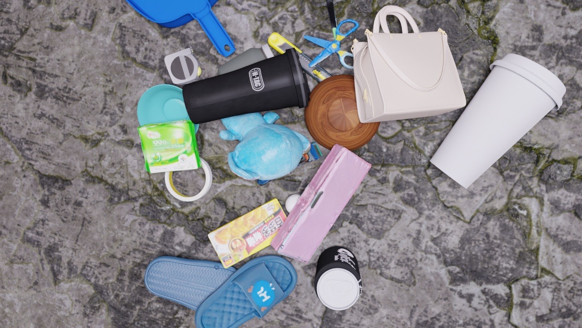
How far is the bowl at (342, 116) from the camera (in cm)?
77.2
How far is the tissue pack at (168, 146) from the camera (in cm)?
80.2
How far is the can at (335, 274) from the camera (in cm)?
75.5
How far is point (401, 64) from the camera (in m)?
0.681
